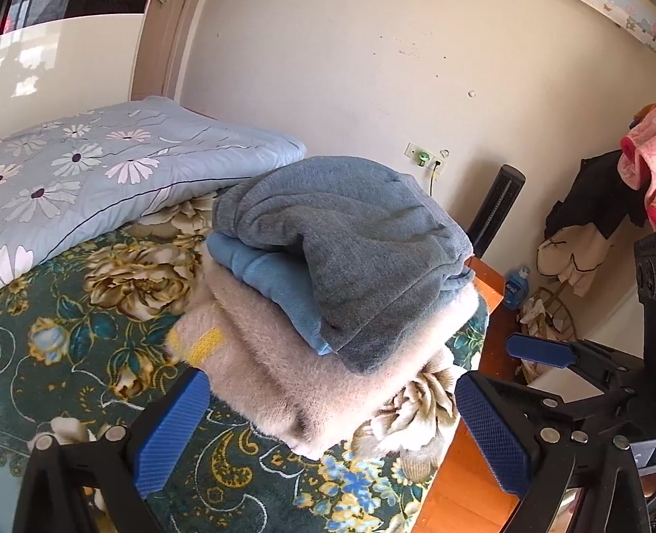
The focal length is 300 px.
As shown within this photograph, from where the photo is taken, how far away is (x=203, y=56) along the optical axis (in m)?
2.32

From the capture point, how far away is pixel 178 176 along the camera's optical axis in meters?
0.53

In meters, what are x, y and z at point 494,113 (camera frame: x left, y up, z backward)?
(-0.929, 0.876, -1.323)

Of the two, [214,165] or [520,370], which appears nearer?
[214,165]

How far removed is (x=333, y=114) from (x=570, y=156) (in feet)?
5.11

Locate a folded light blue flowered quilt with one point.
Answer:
(83, 175)

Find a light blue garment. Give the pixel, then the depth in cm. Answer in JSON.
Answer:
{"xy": [267, 281], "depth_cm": 21.5}

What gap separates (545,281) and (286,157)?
5.362ft

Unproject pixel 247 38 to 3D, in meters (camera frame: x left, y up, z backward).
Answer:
(0.703, 2.014, -1.977)

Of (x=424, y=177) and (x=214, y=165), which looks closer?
(x=214, y=165)

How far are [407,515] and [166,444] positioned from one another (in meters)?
0.31

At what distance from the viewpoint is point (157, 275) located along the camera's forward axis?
1.321ft

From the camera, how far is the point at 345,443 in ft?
0.97

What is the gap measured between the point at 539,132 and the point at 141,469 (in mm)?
1865

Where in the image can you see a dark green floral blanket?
(35,378)

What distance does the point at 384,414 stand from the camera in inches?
13.29

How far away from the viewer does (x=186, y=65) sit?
2494 millimetres

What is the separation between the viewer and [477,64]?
4.088 ft

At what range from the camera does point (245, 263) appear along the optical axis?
0.23 m

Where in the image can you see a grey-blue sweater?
[364,237]

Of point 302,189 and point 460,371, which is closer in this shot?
point 302,189
